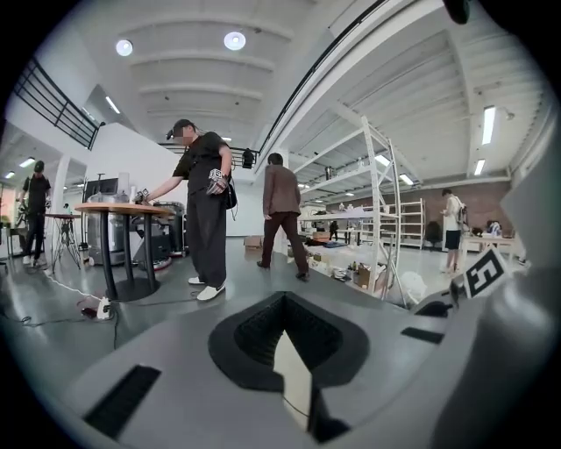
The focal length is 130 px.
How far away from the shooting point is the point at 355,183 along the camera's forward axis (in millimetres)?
1502

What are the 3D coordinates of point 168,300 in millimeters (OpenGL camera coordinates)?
(-910, -603, -787)

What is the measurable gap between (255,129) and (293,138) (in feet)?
14.58

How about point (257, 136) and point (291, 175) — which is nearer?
point (291, 175)

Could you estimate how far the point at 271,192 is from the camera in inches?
58.44

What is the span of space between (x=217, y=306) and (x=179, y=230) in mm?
1942

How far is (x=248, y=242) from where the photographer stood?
2961 mm

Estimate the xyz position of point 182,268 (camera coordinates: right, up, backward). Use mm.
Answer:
(-1356, -592, -1520)

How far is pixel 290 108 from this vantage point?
1.91 meters

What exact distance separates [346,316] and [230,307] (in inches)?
32.61

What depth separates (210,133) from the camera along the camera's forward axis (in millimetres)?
1008

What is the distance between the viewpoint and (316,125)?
2223 mm

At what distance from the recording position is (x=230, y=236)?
5.37m

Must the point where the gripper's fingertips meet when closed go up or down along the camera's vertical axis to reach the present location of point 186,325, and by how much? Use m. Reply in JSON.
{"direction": "down", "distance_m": 0.557}

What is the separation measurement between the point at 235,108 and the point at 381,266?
7015 mm

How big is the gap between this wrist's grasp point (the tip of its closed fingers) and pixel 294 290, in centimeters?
119.6

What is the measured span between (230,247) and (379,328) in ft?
10.80

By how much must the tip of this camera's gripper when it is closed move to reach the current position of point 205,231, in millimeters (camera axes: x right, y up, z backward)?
(-595, 5, -828)

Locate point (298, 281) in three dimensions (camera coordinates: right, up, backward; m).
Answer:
(0.185, -0.609, -1.382)

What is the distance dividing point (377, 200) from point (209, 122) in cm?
759.1

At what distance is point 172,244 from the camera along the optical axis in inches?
79.25

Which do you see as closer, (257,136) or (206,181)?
(206,181)

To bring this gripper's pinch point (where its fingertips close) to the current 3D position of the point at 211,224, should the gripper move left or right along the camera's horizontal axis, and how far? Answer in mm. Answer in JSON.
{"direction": "left", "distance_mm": 548}

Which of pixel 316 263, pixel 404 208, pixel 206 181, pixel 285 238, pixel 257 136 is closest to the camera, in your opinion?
pixel 206 181

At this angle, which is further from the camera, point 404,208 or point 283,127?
point 404,208

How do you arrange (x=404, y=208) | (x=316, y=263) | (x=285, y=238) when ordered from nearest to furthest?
(x=316, y=263) < (x=285, y=238) < (x=404, y=208)

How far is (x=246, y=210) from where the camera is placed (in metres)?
5.60
